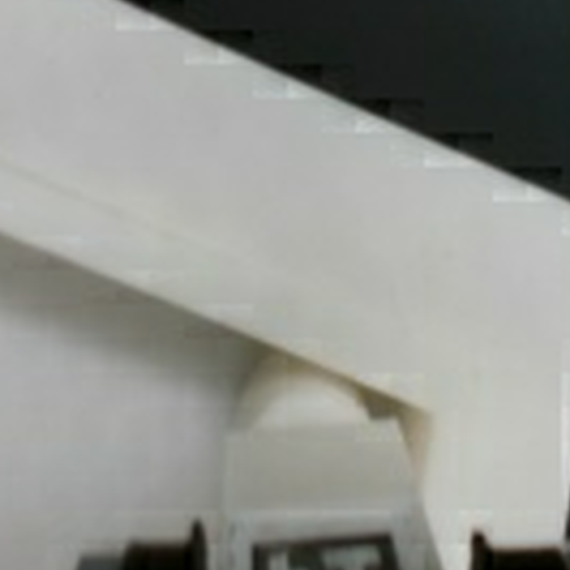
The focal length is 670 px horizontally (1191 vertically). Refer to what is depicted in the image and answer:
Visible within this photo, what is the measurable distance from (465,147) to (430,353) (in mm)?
37

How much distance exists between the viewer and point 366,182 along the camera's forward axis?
0.370 feet

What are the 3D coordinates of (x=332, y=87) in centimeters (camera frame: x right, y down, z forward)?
(1.0, -2.3, 14.0)

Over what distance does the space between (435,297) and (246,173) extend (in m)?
0.034

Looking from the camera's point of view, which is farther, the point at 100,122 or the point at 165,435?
the point at 165,435

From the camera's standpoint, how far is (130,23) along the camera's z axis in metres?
0.109

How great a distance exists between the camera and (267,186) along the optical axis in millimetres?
113

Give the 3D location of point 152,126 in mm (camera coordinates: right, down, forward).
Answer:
(-22, -15, 111)

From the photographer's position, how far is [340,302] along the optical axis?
0.377 ft

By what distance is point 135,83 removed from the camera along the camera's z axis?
0.110m

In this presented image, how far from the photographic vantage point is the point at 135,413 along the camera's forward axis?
14.2 centimetres

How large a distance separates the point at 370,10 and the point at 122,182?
57 millimetres

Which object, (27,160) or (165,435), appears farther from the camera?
(165,435)

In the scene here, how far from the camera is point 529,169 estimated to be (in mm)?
143

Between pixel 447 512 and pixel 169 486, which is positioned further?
pixel 169 486

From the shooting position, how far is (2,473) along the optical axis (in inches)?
5.62

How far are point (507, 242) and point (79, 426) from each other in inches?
3.45

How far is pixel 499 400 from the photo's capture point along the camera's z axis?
4.60 inches

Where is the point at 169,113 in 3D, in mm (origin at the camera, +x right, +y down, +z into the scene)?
(-19, -16, 111)

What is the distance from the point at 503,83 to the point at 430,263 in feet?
0.132

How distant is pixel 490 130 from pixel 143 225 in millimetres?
74
